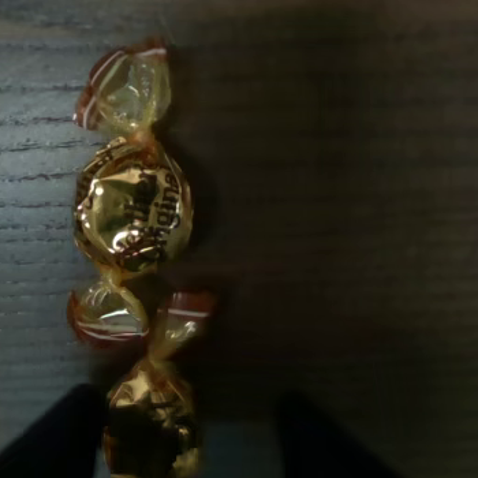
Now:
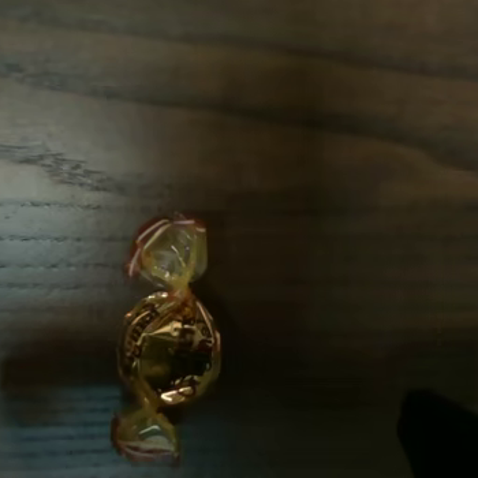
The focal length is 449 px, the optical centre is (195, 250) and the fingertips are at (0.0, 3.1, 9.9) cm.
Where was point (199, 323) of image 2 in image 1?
[162, 168]
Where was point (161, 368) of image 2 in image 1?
[117, 219]
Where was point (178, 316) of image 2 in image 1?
[137, 161]
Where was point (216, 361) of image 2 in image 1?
[185, 216]
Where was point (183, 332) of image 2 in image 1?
[143, 178]
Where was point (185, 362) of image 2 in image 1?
[146, 213]
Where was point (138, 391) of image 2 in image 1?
[95, 260]
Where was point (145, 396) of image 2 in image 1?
[103, 266]
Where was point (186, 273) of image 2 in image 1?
[147, 114]
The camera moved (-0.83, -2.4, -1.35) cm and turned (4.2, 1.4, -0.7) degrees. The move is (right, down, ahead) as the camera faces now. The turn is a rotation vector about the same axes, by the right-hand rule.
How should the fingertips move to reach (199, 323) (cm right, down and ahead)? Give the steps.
In image 1: (162, 168)
Lens distortion: small
Corrected for the turn = (162, 168) rotated by (-4.2, -1.4, 0.7) degrees = (152, 201)
Parallax in y = 201 - 323 = -122 px
Pixels from centre = 201 - 250 = -49 px
Depth = (focal length × move down - pixels from centre × move ahead) / parallax = (449 × (-2.4) - (-49) × (-1.35)) / (-122) = (-1077.6 - 66.15) / (-122) = -1143.75 / (-122) = 9.4 cm
Right of the camera = (x - centre x) × depth / focal length = (199 - 195) × 9.4 / 449 = 0.1 cm
Down from the camera = (y - centre y) × depth / focal length = (323 - 250) × 9.4 / 449 = 1.5 cm
Offset = (right, down, depth) - fingertips = (0.1, 1.5, 9.4) - (0.0, 3.1, 9.9) = (0.1, -1.6, -0.5) cm
Between the fingers? maybe
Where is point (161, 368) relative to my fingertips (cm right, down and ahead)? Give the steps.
In image 1: (117, 219)
Lens distortion: small
Corrected for the turn = (117, 219) rotated by (-4.2, -1.4, 0.7) degrees = (106, 251)
Parallax in y = 251 - 368 = -117 px
Pixels from centre = 251 - 250 = 1 px
Depth = (focal length × move down - pixels from centre × move ahead) / parallax = (449 × (-2.4) - 1 × (-1.35)) / (-117) = (-1077.6 - (-1.35)) / (-117) = -1076.25 / (-117) = 9.2 cm
Right of the camera = (x - centre x) × depth / focal length = (161 - 195) × 9.2 / 449 = -0.7 cm
Down from the camera = (y - centre y) × depth / focal length = (368 - 250) × 9.2 / 449 = 2.4 cm
Offset = (right, down, depth) - fingertips = (-0.7, 2.4, 9.2) - (0.0, 3.1, 9.9) = (-0.7, -0.7, -0.7) cm
Between the fingers? yes
